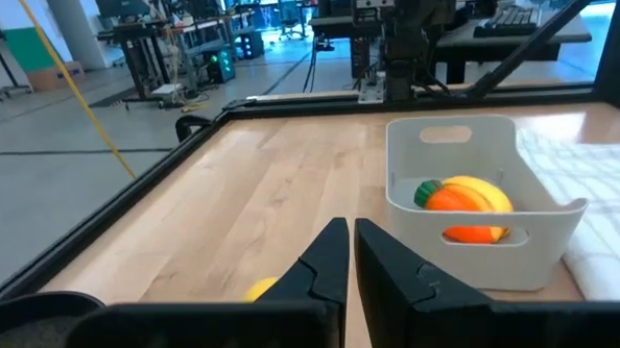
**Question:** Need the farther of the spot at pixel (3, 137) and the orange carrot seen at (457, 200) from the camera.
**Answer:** The spot at pixel (3, 137).

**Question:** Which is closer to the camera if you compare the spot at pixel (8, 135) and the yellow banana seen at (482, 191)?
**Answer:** The yellow banana seen at (482, 191).

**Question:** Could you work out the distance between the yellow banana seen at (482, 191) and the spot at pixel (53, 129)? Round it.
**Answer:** Around 4.3 m.

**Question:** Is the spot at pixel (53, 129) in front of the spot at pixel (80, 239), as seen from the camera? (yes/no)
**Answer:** No.

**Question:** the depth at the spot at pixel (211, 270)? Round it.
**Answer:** Around 0.3 m.

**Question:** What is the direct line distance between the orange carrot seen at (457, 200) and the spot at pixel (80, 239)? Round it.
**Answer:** Around 0.4 m.

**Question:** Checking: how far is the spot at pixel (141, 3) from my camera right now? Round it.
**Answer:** Around 3.5 m.

